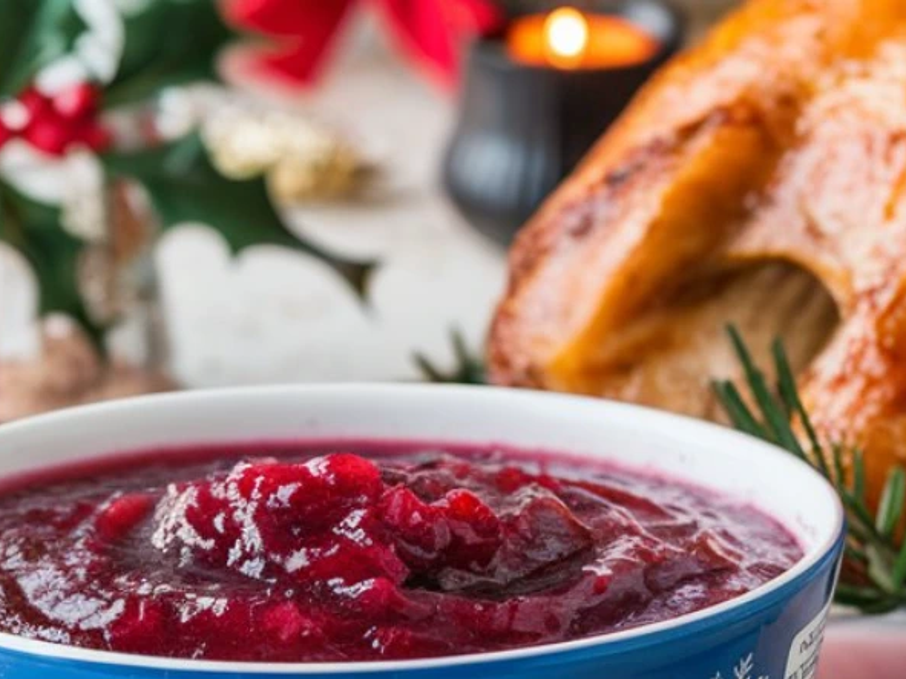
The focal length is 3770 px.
Input: The cranberry sauce seen at x=334, y=558 and the white bowl rim seen at x=334, y=434: which one is nearer to the camera? Answer in JSON.
Output: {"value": "cranberry sauce"}
Input: If you stretched a string from the white bowl rim seen at x=334, y=434 straight to the cranberry sauce seen at x=334, y=558, how long would it be in mm? Answer in JSON.
Output: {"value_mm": 74}
